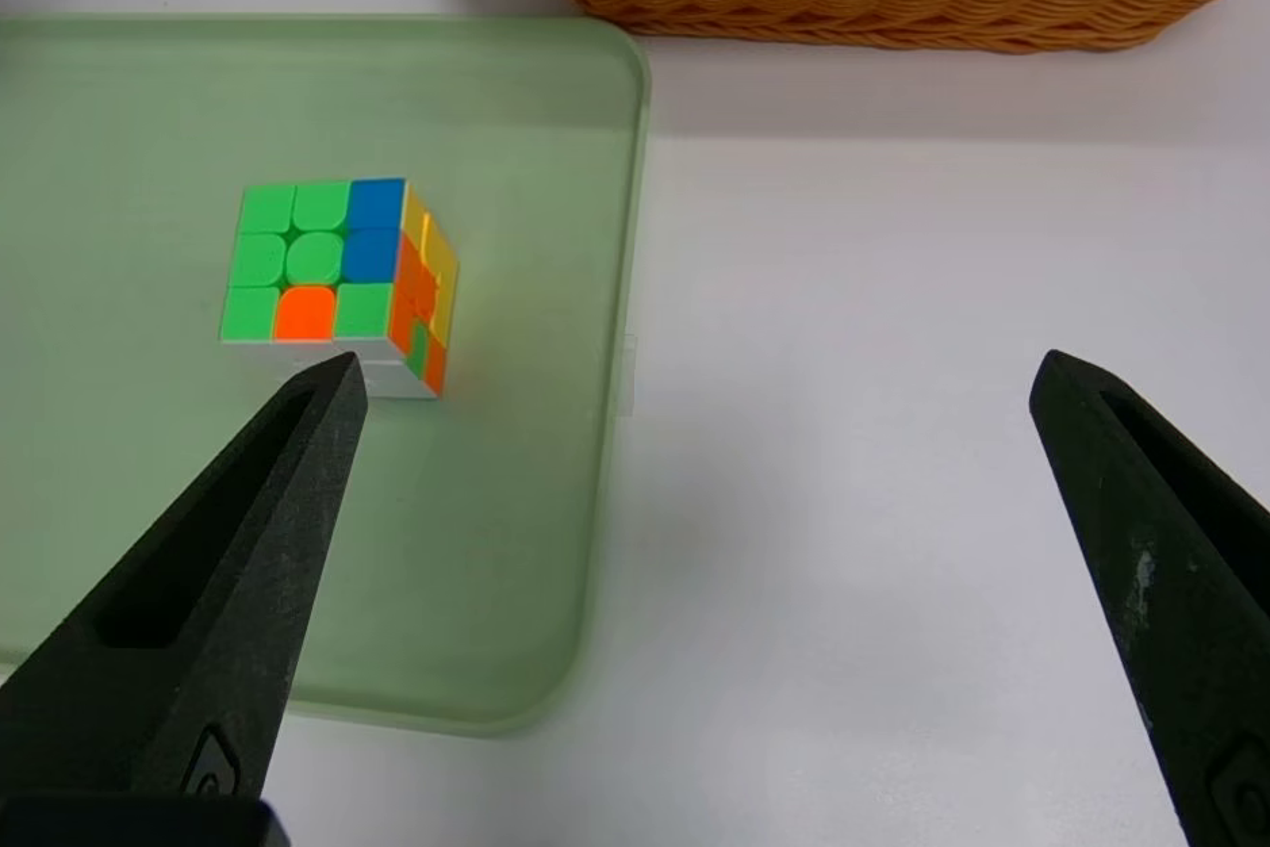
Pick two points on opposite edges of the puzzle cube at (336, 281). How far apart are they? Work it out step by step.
Actual span ≈ 7.5 cm
Endpoints: (230, 270), (454, 294)
Span in the image = √((454 - 230)² + (294 - 270)²) = 225 px
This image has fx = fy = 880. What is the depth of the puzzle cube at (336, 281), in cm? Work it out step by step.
Depth = focal length · actual span / span in the image = 880 · 7.5 / 225 = 29.3 cm
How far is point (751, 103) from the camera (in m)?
0.34
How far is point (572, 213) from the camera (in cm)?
33.5
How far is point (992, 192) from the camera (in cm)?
32.1
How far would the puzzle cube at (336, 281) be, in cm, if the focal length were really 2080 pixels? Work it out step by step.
Depth = focal length · actual span / span in the image = 2080 · 7.5 / 225 = 69.3 cm
